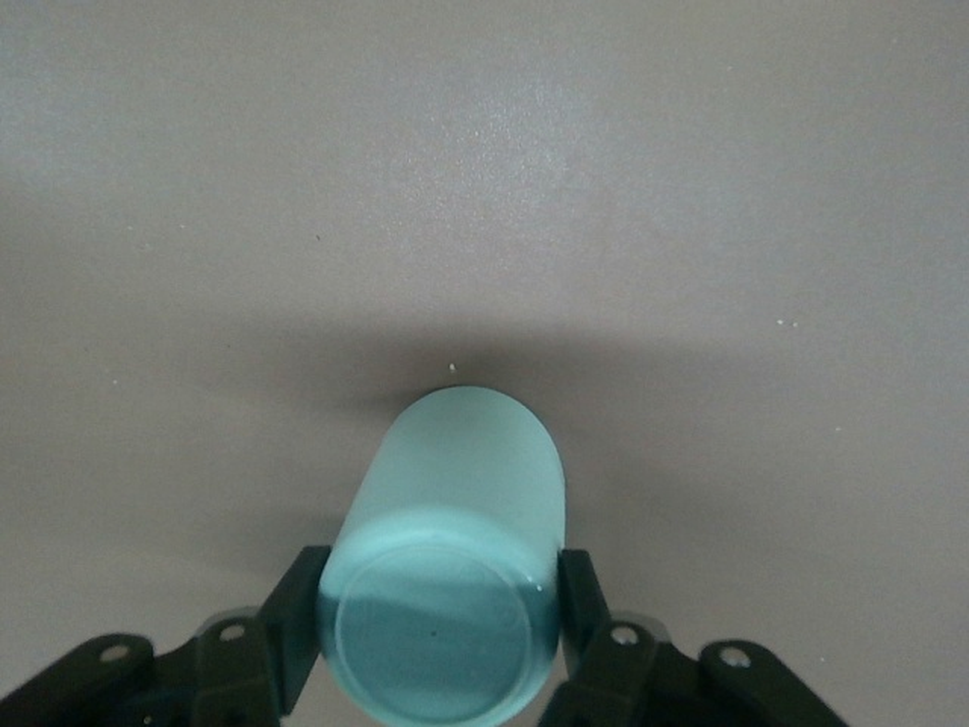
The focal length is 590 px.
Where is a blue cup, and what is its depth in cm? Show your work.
Pixel: (439, 602)
Edges: (333, 550), (555, 563)
Size in pixels = √((555 − 333)² + (563 − 550)²) = 222 px
Real size ≈ 5.1 cm
Depth = focal length × real size / size in pixels = 590 × 5.1 / 222 = 13.6 cm
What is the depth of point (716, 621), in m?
0.21
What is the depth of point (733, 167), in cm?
18.5
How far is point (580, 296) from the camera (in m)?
0.19
